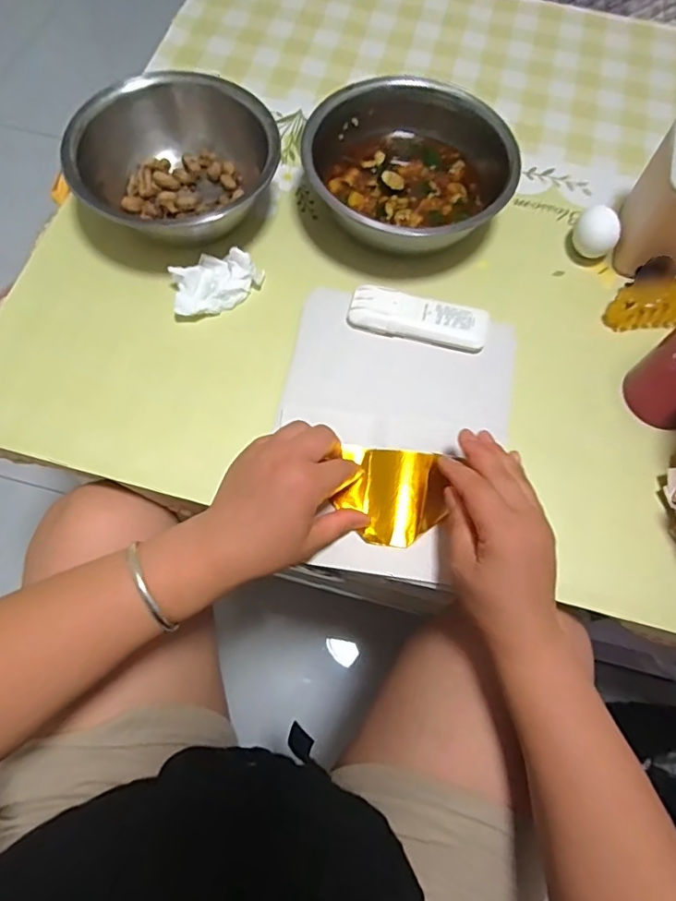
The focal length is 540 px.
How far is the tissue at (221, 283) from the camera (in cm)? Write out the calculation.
Edge pixels: (174, 295), (264, 275)
Real size ~ 8.5 cm
Apparent size = sqrt((264 - 174)**2 + (295 - 275)**2) = 92 px
Distance from the camera = focal length * real size / apparent size = 540 * 8.5 / 92 = 49.9 cm
